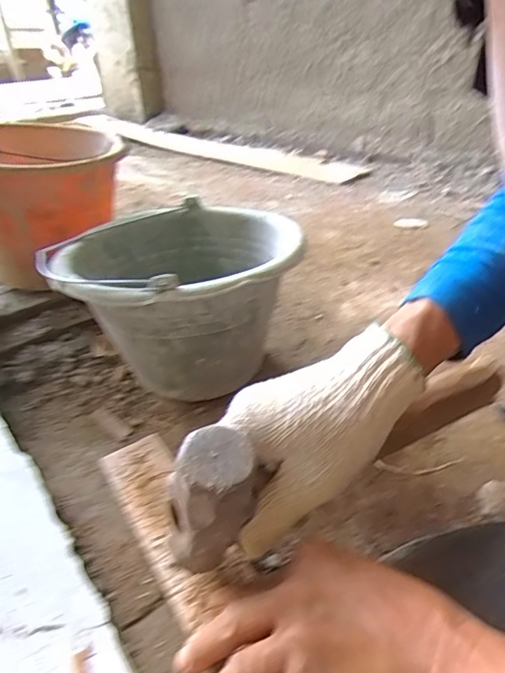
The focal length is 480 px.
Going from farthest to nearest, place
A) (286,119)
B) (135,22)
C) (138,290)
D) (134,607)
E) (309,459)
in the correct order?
1. (135,22)
2. (286,119)
3. (138,290)
4. (134,607)
5. (309,459)

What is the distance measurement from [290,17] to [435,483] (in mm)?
1644

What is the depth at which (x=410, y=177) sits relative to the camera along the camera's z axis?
133.1cm

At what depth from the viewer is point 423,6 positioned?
1.265 meters

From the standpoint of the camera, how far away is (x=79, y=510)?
43.7 centimetres

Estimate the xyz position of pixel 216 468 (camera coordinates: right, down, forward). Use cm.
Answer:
(-1.9, 6.9, 25.1)

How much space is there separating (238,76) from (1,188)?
1.498m

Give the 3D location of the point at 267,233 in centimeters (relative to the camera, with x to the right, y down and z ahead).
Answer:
(1.8, -12.2, 56.9)

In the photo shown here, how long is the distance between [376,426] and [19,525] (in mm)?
303

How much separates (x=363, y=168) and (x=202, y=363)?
46.24 inches

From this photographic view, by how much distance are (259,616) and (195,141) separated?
2.002m

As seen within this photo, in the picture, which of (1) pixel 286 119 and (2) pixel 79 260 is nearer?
(2) pixel 79 260

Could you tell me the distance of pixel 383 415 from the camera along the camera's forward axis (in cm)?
28.8

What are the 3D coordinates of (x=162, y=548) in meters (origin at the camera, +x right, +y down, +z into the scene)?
(-0.067, 0.158, 0.359)

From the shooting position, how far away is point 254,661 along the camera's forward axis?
0.833 feet

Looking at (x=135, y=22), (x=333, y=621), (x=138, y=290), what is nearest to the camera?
(x=333, y=621)

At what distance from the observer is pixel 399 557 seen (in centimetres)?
34.3

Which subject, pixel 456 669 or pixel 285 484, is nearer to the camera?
pixel 456 669

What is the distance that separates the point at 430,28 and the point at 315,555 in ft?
4.710

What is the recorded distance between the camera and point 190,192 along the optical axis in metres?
1.298

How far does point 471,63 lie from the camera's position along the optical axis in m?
1.213

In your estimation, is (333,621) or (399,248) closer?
(333,621)

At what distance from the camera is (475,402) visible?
1.287ft
